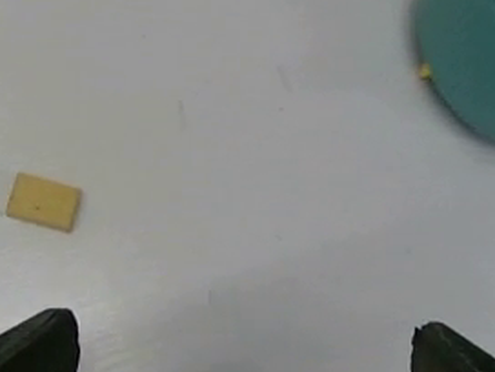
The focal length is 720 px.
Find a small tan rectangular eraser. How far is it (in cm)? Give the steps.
Pixel: (40, 201)
Edges: (12, 193), (75, 211)
Size in pixels = √((75 - 12)² + (211 - 193)²) = 66 px
Actual size ≈ 3.2 cm
Depth = focal length · actual size / size in pixels = 720 · 3.2 / 66 = 34.9 cm
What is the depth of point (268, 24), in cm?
42.0
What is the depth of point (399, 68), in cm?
43.9
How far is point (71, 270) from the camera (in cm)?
36.7
